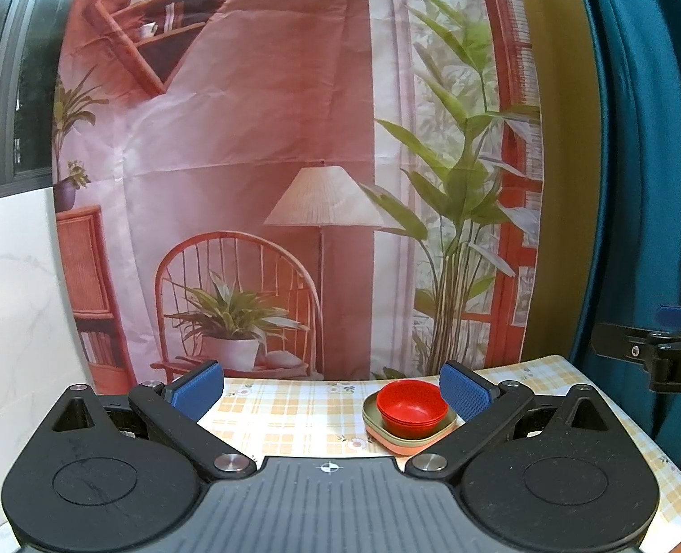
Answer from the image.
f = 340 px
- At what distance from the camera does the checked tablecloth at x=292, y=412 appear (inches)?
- 22.3 inches
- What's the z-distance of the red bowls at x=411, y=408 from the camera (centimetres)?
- 51.9 centimetres
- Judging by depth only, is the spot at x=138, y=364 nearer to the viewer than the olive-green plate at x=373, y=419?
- no
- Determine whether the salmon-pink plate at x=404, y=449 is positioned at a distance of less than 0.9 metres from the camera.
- yes
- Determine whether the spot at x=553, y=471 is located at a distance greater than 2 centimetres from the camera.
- yes
